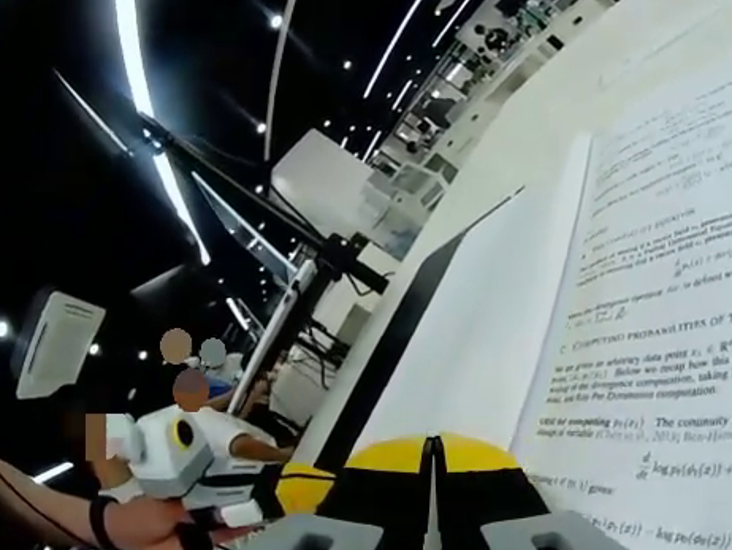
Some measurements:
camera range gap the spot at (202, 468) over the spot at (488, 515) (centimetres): 17.5
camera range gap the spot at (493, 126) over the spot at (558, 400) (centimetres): 65.8
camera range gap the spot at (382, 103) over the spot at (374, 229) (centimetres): 87.1
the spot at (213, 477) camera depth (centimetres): 23.4
